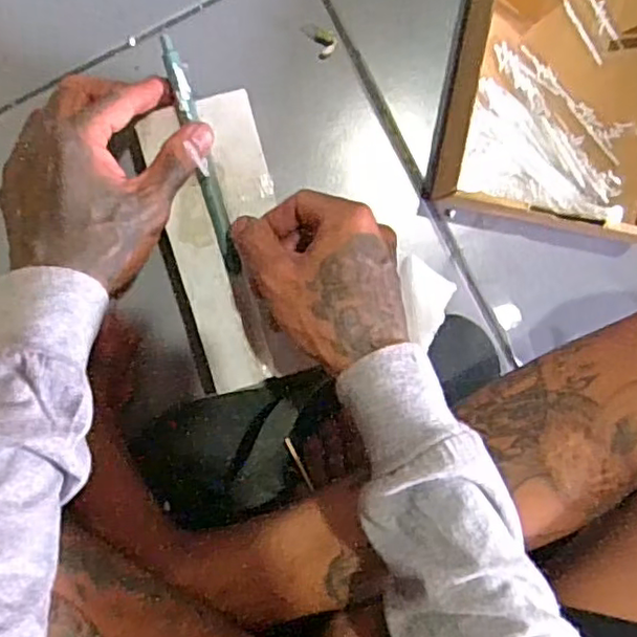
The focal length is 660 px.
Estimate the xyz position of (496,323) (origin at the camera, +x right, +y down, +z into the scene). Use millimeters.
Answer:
(125, 3, 466)

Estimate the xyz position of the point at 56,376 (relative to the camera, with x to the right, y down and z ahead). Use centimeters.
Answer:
(-11.9, 2.6, 30.0)

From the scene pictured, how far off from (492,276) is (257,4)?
24.5cm

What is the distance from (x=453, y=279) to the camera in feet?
1.539

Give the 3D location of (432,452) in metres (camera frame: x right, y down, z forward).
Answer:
(0.052, 0.061, 0.301)

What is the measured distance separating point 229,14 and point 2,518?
1.109 ft

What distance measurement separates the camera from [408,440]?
306mm

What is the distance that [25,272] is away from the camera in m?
0.326

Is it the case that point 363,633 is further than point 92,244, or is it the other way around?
point 363,633

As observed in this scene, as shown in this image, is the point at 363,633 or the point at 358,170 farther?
the point at 358,170

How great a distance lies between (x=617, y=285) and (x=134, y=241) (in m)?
0.337

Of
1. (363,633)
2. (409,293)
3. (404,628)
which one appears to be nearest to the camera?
(404,628)

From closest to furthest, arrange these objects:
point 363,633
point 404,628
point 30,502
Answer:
point 30,502 → point 404,628 → point 363,633

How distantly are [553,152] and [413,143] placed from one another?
10.1 cm

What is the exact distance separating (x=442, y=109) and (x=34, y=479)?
34.6cm

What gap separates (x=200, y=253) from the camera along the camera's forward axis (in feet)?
1.346

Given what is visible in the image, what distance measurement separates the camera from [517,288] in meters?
0.468

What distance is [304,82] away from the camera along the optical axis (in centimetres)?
45.9

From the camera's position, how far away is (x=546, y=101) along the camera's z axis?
1.515 ft

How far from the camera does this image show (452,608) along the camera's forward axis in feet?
0.962

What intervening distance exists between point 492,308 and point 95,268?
0.270m

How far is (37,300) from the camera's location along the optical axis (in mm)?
321

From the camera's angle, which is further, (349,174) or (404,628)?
(349,174)
